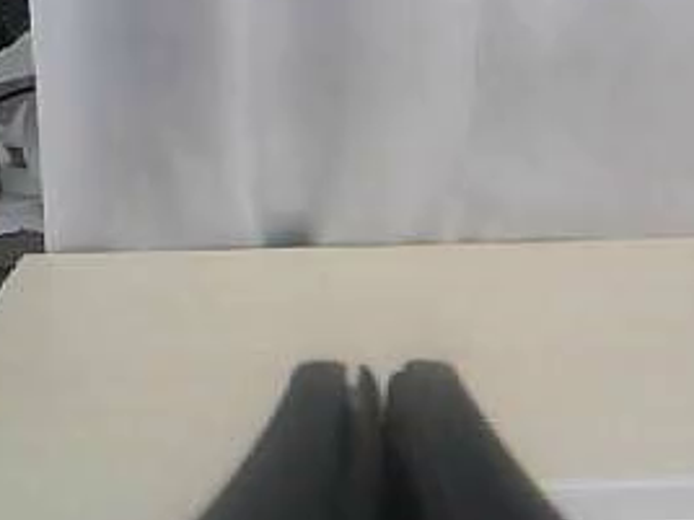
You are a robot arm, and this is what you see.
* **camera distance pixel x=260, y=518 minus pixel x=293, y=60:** -560 millimetres
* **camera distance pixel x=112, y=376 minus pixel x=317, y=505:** 505 millimetres
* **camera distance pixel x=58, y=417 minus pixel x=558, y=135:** -99 millimetres
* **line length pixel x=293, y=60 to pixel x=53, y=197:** 153 millimetres
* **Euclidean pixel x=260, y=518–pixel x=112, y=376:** 518 millimetres
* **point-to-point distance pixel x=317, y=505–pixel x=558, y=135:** 591 millimetres
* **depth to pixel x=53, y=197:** 689 millimetres
